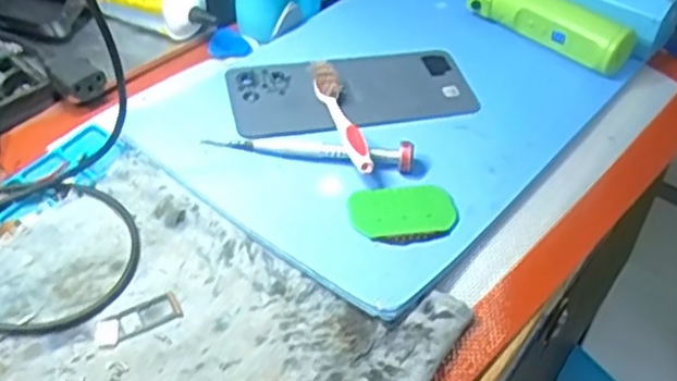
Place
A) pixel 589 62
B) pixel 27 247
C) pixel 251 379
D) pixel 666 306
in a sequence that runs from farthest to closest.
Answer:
pixel 666 306, pixel 589 62, pixel 27 247, pixel 251 379

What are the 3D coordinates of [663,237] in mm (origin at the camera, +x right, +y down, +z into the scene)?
(662, 96, 1462)

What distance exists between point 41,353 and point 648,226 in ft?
4.558

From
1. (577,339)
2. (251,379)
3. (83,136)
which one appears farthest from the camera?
(577,339)

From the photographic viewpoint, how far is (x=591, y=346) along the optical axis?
4.067 feet

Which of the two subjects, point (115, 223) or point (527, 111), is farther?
point (527, 111)

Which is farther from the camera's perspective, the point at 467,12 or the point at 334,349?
the point at 467,12

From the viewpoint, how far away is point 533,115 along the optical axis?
1.473 feet

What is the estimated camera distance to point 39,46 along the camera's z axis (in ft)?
1.561

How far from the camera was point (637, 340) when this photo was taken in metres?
1.275

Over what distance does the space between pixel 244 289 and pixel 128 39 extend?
229 millimetres

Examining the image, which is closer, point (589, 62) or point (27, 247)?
point (27, 247)

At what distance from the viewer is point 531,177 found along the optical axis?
0.413 meters

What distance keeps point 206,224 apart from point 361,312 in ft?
0.324

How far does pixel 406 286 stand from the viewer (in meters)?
0.345

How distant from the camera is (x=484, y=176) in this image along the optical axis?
0.413 metres

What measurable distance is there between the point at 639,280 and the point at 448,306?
1156 millimetres

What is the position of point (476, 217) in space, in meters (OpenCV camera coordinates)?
(0.075, 0.014, 0.390)

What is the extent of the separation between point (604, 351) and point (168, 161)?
1045mm

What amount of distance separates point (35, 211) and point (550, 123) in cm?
30.2

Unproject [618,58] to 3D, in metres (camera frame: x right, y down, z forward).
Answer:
(0.189, -0.089, 0.484)

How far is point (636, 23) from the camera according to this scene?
491 mm

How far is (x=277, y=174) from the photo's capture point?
0.404 meters
